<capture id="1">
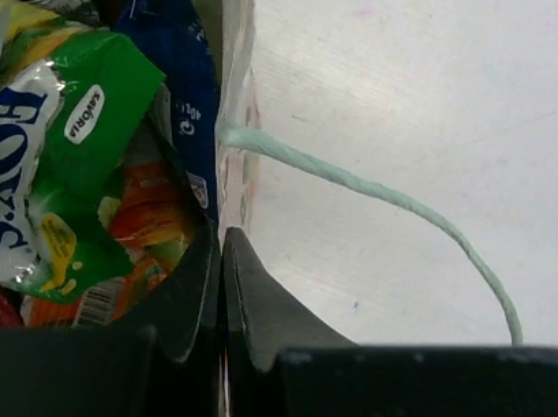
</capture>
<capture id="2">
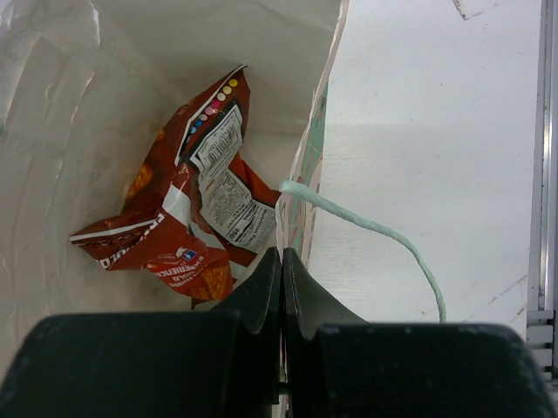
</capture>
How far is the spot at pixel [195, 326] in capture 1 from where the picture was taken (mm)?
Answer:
82mm
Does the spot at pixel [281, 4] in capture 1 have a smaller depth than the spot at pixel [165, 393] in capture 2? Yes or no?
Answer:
No
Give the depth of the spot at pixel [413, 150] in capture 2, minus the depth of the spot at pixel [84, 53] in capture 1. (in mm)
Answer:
215mm
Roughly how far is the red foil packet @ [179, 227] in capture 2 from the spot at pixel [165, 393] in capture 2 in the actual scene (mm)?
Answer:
183mm
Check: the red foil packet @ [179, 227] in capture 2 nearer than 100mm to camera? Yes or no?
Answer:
No
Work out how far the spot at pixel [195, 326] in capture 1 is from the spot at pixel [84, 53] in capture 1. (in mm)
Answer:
115mm
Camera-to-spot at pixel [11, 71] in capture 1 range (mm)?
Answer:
167mm
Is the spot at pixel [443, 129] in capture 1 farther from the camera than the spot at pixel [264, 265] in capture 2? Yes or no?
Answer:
Yes
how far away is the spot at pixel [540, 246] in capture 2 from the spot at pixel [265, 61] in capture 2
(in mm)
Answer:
392mm
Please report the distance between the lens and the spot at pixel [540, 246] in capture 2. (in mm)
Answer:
405mm
